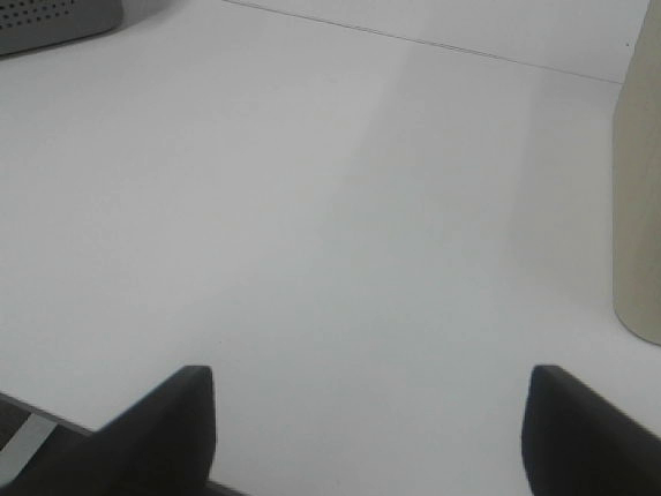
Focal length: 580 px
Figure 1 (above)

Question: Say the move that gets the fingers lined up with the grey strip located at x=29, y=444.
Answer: 0.205m to the left and 0.163m down in the gripper's frame.

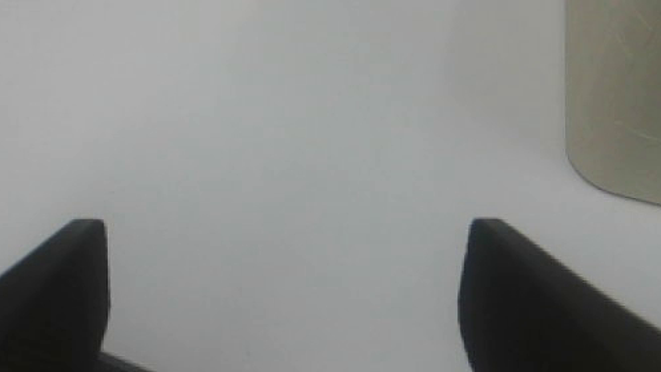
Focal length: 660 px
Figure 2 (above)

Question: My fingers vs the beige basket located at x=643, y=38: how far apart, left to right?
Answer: 0.191m to the right, more or less.

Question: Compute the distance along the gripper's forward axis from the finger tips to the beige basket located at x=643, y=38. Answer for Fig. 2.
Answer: 0.230m from the fingertips.

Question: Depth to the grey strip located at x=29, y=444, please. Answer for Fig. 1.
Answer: It's 0.358m away.

